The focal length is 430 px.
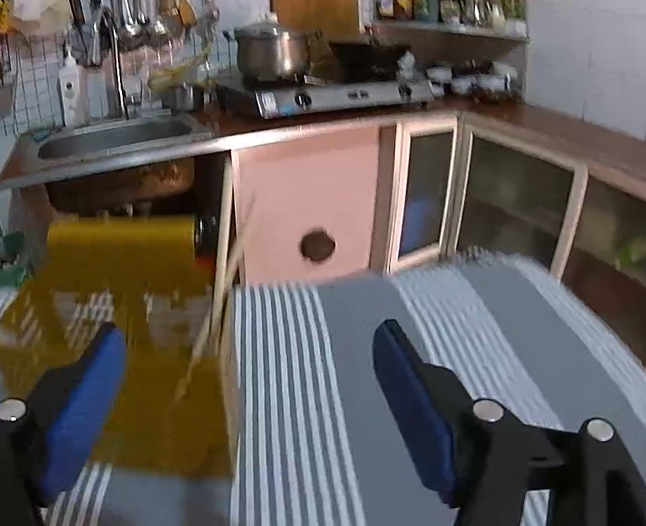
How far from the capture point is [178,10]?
1.22 metres

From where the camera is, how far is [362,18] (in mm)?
1702

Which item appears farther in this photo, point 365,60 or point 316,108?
point 365,60

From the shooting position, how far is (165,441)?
242mm

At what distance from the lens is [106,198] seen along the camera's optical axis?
101.5 centimetres

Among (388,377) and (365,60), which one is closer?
(388,377)

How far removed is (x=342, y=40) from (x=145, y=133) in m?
0.79

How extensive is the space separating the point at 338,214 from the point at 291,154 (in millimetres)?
313

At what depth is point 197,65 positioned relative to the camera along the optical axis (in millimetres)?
1385

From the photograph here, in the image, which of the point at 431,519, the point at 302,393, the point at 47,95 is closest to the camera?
the point at 431,519

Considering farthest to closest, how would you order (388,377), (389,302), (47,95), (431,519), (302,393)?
(47,95), (389,302), (302,393), (431,519), (388,377)

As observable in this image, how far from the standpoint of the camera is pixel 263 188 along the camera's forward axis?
1243 mm

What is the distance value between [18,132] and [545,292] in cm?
158.6

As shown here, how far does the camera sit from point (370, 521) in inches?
9.90

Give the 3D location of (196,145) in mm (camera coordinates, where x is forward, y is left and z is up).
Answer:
(1001, 313, 292)

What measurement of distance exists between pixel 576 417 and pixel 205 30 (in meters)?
1.55

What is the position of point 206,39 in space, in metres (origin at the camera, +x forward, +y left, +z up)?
(1.355, 0.406, 0.816)

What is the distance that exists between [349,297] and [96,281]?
0.904ft

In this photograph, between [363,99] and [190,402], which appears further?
[363,99]

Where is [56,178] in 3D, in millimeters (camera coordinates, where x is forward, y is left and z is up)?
(835, 616, 187)

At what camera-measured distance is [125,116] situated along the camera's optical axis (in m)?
1.26

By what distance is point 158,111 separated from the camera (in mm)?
1355

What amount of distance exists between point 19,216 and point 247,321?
138.8 centimetres
